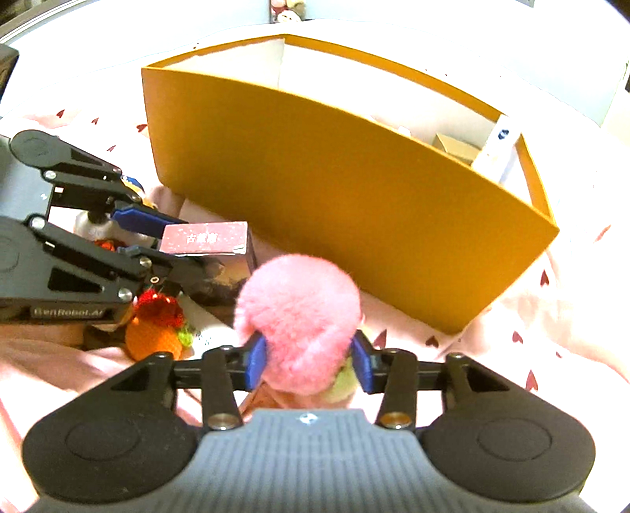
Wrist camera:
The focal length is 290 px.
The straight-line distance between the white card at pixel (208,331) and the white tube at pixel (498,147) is twenty-eight centimetres.
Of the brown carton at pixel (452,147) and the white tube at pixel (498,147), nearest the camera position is the white tube.
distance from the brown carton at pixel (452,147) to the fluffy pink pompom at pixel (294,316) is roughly twenty-four centimetres
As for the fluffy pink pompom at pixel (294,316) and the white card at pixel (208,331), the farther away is the white card.
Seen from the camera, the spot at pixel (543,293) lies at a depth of nineteen centimetres.
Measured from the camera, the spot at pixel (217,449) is four centimetres away.
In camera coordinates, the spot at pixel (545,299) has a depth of nineteen centimetres.
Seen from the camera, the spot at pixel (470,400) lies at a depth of six centimetres.
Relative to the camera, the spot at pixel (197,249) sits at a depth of sixteen centimetres.
